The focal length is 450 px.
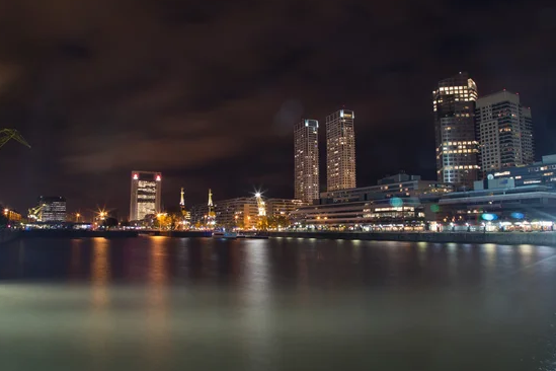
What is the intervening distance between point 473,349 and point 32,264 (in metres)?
36.3

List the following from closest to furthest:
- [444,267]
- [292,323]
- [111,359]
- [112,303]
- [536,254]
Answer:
[111,359], [292,323], [112,303], [444,267], [536,254]

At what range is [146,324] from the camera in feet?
45.4

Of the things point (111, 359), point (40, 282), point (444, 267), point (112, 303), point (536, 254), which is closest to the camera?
point (111, 359)

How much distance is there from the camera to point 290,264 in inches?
1475

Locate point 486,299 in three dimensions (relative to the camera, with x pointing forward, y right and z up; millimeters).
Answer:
(18799, 8736, -4775)

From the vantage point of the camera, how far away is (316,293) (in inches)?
806

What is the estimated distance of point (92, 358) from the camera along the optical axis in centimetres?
1044

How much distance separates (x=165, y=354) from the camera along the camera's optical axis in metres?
10.7

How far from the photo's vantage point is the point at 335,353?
10.7m

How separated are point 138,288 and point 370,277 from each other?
13.5m

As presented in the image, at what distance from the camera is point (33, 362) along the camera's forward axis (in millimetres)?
10027

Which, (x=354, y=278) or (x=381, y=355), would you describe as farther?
(x=354, y=278)

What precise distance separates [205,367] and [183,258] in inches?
1405

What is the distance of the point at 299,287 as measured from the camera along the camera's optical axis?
22763 mm

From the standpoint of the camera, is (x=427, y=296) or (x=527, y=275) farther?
(x=527, y=275)

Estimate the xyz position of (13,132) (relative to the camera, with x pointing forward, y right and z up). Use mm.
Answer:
(53779, -31942, 6411)

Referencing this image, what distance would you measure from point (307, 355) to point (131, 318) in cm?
701

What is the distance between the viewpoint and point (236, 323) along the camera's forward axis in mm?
14102

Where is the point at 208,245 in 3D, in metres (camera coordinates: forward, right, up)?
(77.92, -12.18, -10.52)

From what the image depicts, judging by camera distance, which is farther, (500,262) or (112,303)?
(500,262)

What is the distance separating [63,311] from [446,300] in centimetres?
1477

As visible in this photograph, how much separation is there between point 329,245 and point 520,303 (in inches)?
2239
